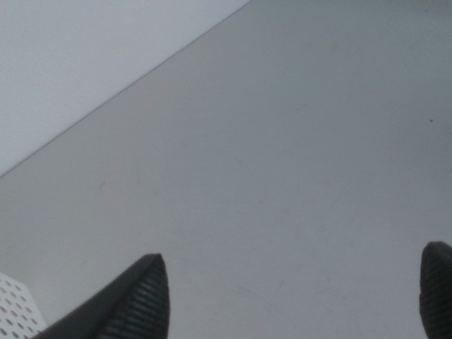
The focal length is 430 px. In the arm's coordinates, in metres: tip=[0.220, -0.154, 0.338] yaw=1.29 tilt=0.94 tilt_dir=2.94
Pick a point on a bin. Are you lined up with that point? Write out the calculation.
Bin: pixel (5, 301)
Where the gripper would land if lowered straight down: below the picture
Gap right in the picture ≈ -0.324 m
Gap up in the picture ≈ 0.088 m
Picture right, in the arm's axes = (cos(yaw), sin(yaw)) = (cos(1.29), sin(1.29)) = (0.277, 0.961)
Picture up, in the arm's axes = (-sin(yaw), cos(yaw)) = (-0.961, 0.277)
Move = gap right · picture right + gap up · picture up = -0.324 · (0.277, 0.961) + 0.088 · (-0.961, 0.277) = (-0.174, -0.287) m
Goal = tip + move = (0.220, -0.154) + (-0.174, -0.287) = (0.046, -0.441) m
Length of the move = √((-0.174)² + (-0.287)²) = 0.336 m
Lined up (within 0.02 m)? 0.336 ≥ 0.02, so no
